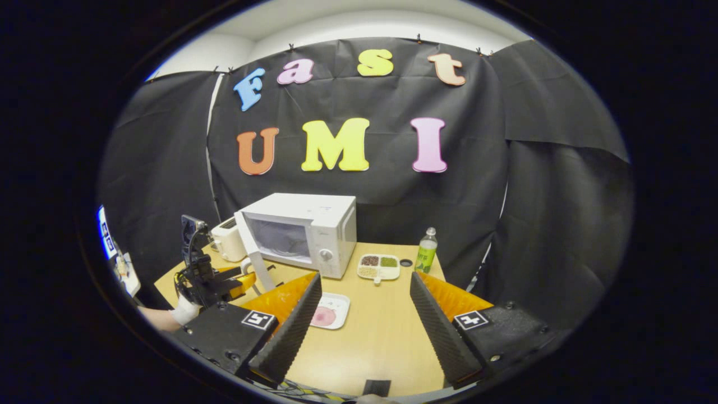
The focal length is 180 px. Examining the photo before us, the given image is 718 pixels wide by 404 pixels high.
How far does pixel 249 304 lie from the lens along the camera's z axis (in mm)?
80

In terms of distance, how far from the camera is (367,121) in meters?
0.78

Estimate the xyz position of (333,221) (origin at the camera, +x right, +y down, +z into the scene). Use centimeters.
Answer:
(-8.6, 5.0, 53.5)

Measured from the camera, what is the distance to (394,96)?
706mm

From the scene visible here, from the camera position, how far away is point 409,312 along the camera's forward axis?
1.432 ft

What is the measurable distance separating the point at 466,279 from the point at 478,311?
1.21 meters

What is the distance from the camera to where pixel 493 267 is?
0.78 meters

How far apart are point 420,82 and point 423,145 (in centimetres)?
39.0

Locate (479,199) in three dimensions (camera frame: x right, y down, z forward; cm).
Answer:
(60.3, -4.2, 77.7)

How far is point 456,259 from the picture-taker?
92.2cm

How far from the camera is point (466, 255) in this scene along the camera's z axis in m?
0.90

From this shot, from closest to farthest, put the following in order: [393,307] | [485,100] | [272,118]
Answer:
[393,307] < [485,100] < [272,118]

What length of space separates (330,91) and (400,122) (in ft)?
1.34

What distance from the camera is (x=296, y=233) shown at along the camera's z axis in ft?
2.55

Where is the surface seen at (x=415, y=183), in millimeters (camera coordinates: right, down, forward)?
(258, -127, 821)

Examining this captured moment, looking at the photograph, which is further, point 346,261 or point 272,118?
point 272,118

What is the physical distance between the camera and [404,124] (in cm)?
75.2

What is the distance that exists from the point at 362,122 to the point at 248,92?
30.48 inches

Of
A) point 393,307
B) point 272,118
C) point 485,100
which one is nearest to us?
point 393,307

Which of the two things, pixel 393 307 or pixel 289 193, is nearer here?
pixel 393 307

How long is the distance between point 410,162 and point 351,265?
586 millimetres

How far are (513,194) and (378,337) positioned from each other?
2.946ft
